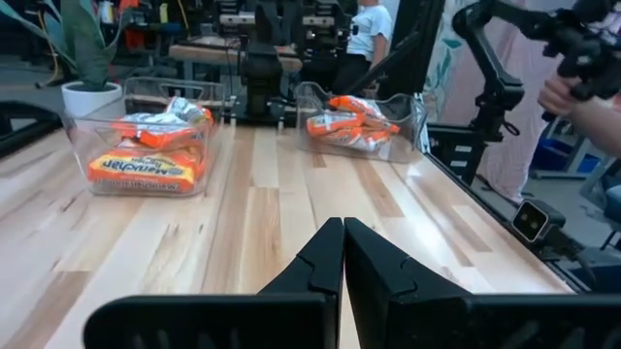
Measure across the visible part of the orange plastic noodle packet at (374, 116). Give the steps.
True size ~ 14.1 cm
Edge pixels: (336, 97), (399, 129)
Size in pixels = sqrt((399 - 336)**2 + (129 - 97)**2) = 71 px
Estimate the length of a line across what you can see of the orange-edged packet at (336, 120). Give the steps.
True size ~ 10.5 cm
Edge pixels: (306, 128), (358, 115)
Size in pixels = sqrt((358 - 306)**2 + (128 - 115)**2) = 54 px
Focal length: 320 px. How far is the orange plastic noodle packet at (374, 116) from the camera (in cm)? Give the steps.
Depth = focal length * true size / size in pixels = 320 * 14.1 / 71 = 63.5 cm
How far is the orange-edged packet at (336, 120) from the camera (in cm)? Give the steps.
Depth = focal length * true size / size in pixels = 320 * 10.5 / 54 = 62.2 cm
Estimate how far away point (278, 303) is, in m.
0.04
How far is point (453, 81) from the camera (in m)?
3.12
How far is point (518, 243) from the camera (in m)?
0.41
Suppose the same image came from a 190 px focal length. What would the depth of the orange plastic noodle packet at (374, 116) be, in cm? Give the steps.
Depth = focal length * true size / size in pixels = 190 * 14.1 / 71 = 37.7 cm
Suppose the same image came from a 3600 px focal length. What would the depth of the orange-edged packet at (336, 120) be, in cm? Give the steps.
Depth = focal length * true size / size in pixels = 3600 * 10.5 / 54 = 700.0 cm
